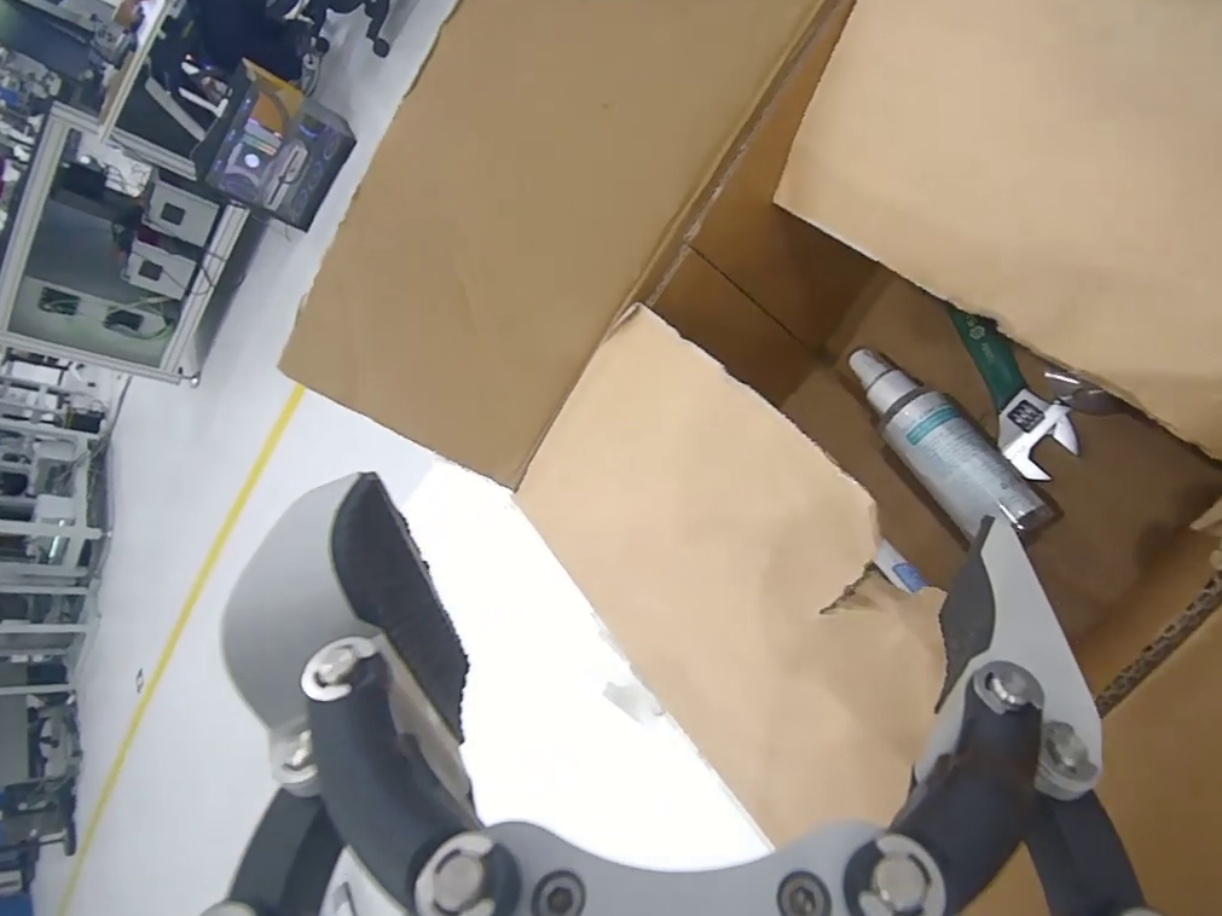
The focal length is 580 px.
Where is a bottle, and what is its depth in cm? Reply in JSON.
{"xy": [944, 441], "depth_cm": 30.7}
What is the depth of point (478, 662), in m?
0.54
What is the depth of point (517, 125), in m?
0.24
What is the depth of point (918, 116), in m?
0.22
